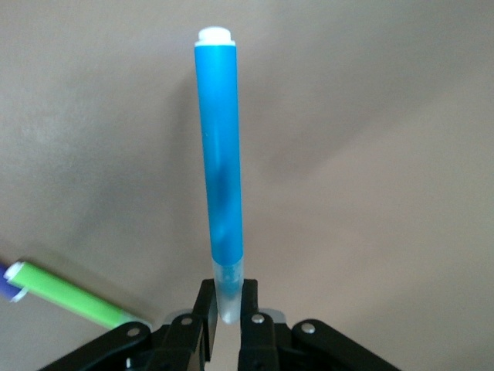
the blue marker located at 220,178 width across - 1.5 cm.
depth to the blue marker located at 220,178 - 12.0 cm.
